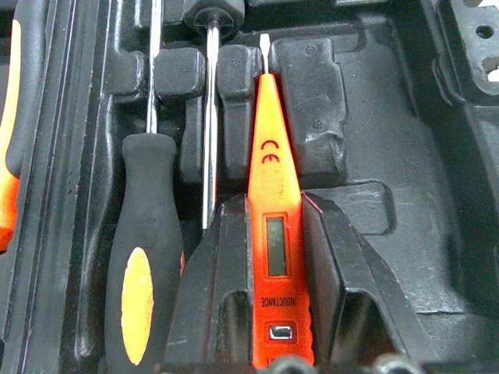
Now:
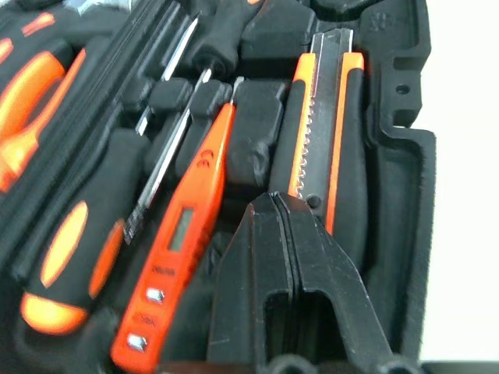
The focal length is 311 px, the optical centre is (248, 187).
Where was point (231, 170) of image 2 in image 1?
[303, 159]
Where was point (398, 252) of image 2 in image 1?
out of view
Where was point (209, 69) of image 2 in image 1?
[215, 28]
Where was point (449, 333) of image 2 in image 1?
out of view
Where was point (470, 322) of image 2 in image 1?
out of view
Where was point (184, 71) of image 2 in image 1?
[175, 33]
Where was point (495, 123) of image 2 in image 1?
out of view
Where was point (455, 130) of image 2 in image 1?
out of view
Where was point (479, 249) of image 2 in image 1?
out of view
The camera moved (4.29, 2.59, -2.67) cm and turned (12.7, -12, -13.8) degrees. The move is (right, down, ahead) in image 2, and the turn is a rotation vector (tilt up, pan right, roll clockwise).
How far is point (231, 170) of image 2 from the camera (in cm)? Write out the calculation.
In image 1: (303, 159)
Lens distortion: small
With the camera's turn undone = (303, 159) rotated by (-12.7, 12, 13.8) degrees = (371, 252)
Shift in x = 371 - 231 = 140 px
Pixels from centre = 371 - 248 = 123 px
Depth = (focal length * move right - pixels from centre * move ahead) / shift = (311 * 4.29 - 123 * (-2.67)) / 140 = (1334.19 - (-328.41)) / 140 = 1662.6 / 140 = 11.9 cm
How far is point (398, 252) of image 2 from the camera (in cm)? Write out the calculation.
In image 1: out of view, so can't triangulate
Estimated depth ~ 9.0 cm
